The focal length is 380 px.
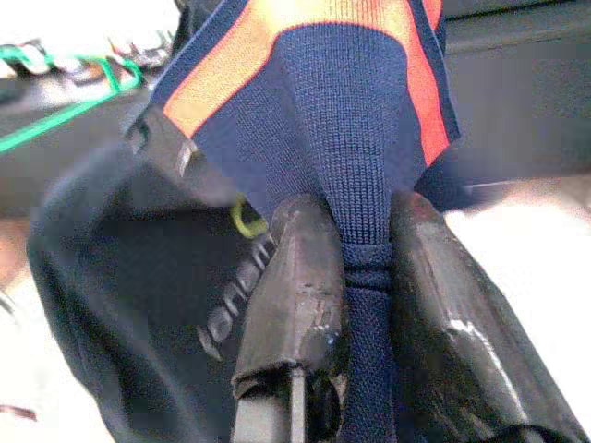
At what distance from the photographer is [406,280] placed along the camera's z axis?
2.61 inches

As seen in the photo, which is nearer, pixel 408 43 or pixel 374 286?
pixel 374 286

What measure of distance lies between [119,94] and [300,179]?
0.865 meters

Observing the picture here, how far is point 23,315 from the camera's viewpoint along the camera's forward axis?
1.020 m

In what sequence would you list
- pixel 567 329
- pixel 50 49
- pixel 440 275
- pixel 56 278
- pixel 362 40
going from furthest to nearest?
1. pixel 50 49
2. pixel 567 329
3. pixel 56 278
4. pixel 362 40
5. pixel 440 275

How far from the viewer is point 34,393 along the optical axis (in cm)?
86.1

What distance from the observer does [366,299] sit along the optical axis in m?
0.072

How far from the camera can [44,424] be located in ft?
2.667

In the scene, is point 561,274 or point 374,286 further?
point 561,274

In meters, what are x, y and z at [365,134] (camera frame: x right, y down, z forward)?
(0.016, -0.019, 0.084)

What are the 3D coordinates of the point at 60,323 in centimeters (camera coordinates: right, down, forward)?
(-15.6, 7.0, 24.4)

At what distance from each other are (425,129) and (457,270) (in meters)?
0.083

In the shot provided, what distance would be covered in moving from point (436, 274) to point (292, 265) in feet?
0.080

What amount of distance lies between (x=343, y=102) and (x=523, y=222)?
1107mm

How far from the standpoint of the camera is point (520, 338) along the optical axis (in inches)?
2.19

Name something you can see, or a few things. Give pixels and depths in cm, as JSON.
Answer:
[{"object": "navy garment", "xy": [351, 138], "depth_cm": 8.4}]

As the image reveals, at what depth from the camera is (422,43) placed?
0.352 ft

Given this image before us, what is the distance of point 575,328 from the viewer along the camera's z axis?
0.797 metres
